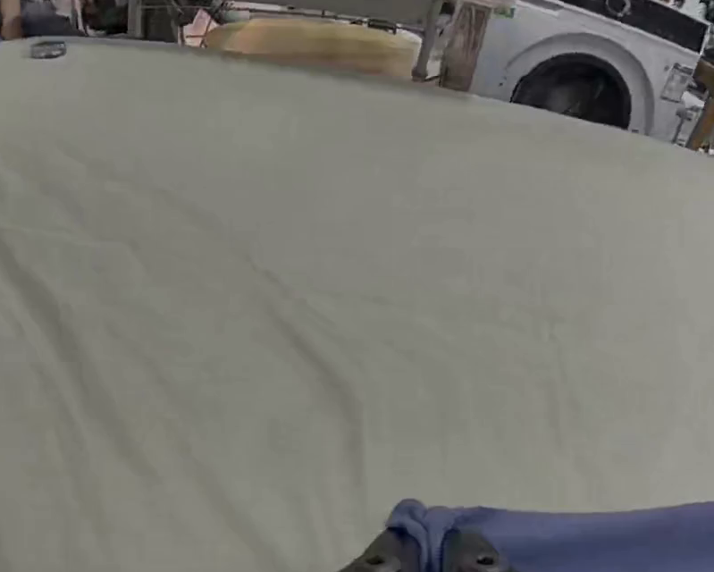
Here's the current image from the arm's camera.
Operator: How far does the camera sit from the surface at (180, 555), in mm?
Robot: 215mm
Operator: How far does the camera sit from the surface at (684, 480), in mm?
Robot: 281mm
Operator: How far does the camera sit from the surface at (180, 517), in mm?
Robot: 230mm
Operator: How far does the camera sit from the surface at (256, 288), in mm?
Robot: 368mm
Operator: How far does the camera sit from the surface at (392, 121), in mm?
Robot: 677mm
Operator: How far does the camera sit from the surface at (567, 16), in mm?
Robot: 1038mm
